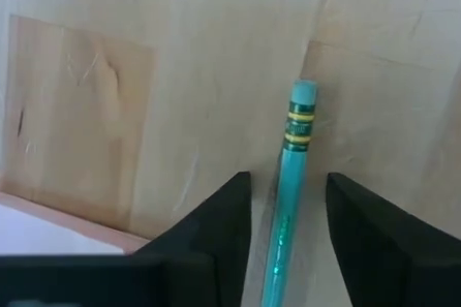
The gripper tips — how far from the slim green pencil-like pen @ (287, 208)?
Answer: My estimate: 0.8 cm.
